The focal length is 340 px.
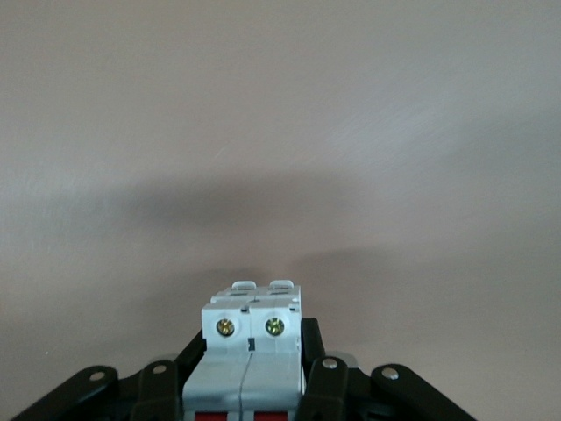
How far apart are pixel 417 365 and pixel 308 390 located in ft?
0.457

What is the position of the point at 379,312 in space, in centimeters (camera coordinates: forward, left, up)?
(20.2, -5.8, -6.0)

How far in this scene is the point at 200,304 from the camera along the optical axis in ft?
0.683

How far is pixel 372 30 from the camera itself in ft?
0.599

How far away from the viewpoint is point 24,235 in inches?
8.24

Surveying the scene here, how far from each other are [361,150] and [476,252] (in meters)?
0.089

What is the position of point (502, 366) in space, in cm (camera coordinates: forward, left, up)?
(20.2, -13.2, -9.3)

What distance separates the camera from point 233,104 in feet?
0.629

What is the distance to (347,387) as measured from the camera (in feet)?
0.349

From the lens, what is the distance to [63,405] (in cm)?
9.4

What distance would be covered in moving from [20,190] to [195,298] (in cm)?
12.6

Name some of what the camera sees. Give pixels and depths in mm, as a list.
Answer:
- circuit breaker (252,346): 126 mm

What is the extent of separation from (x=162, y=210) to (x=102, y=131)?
0.189ft

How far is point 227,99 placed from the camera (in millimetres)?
192

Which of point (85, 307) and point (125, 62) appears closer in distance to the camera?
point (125, 62)

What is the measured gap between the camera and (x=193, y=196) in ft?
0.656
